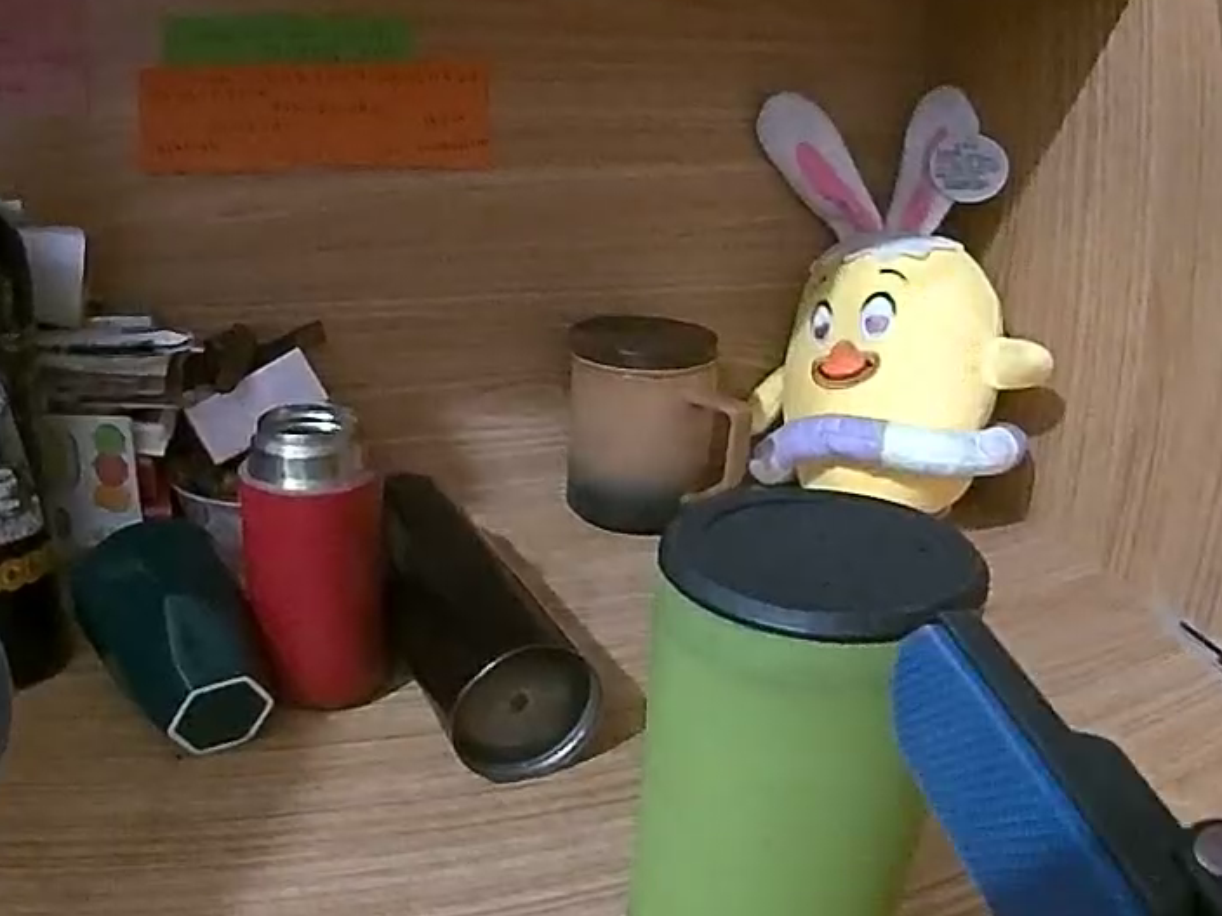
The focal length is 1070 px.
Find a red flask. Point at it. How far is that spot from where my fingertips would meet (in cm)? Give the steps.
Where the fingertips would meet: at (450, 601), depth ≈ 13.1 cm
Red flask: at (313, 517), depth ≈ 42.5 cm
Ahead = object depth - fingertip depth = 42.5 - 13.1 = 29.4 cm
Right of the fingertips ≈ -5.6 cm
Down from the fingertips ≈ 4.3 cm
Straight-line distance = √(ahead² + right² + down²) = √(29.4² + (-5.6)² + 4.3²) = 30.2 cm
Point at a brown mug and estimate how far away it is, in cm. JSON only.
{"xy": [642, 376], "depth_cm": 60.0}
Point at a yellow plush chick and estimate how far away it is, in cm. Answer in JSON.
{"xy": [892, 376], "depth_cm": 58.3}
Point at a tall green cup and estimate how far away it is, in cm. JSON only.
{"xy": [777, 807], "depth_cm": 17.6}
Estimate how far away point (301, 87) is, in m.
0.61
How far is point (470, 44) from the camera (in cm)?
62.9
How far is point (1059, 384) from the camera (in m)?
0.58
